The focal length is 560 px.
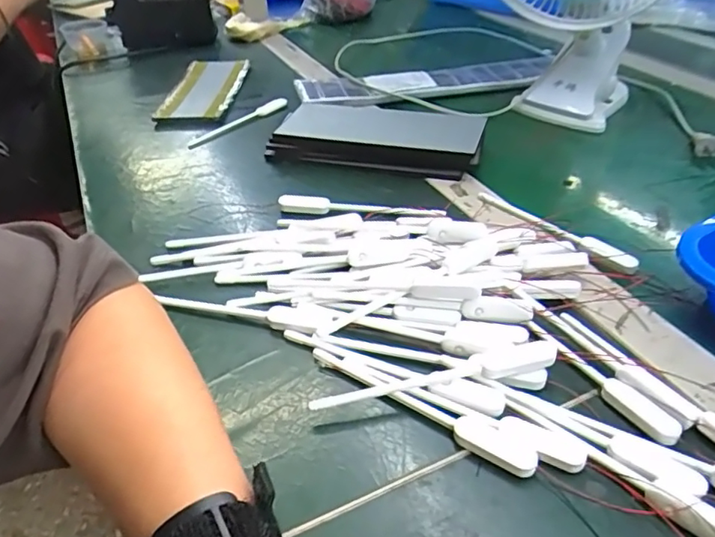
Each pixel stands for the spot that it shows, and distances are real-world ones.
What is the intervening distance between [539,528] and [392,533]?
0.071 meters

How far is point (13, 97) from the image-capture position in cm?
102.0

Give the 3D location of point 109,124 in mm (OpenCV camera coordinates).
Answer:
(-293, -171, 664)

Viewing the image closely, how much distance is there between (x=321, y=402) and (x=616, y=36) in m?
0.557

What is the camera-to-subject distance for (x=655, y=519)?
0.268 metres

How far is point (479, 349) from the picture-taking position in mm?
346

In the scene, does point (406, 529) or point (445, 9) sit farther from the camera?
point (445, 9)

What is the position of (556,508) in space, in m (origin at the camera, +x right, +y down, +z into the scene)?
(0.098, 0.118, 0.278)

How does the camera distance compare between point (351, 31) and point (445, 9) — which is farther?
point (445, 9)

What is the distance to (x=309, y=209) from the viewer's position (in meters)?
0.491

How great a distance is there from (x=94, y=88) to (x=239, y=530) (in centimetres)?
76.2

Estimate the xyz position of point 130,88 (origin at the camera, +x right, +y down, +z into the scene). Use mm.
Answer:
(-313, -249, 776)

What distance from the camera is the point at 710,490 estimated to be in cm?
27.4

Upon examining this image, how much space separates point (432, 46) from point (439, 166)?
0.418 m

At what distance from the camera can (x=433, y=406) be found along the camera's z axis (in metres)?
0.321

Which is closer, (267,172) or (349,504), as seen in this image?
(349,504)

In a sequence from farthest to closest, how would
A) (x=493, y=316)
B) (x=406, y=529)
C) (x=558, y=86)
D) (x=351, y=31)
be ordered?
(x=351, y=31) > (x=558, y=86) > (x=493, y=316) > (x=406, y=529)

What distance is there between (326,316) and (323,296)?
21mm

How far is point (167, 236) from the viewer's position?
0.471m

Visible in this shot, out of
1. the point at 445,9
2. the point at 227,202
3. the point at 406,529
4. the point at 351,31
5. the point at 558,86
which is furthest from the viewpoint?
the point at 445,9

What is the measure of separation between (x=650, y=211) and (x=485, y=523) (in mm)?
357

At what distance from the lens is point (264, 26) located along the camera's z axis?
2.905 feet

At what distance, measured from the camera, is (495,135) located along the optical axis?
64.5 centimetres
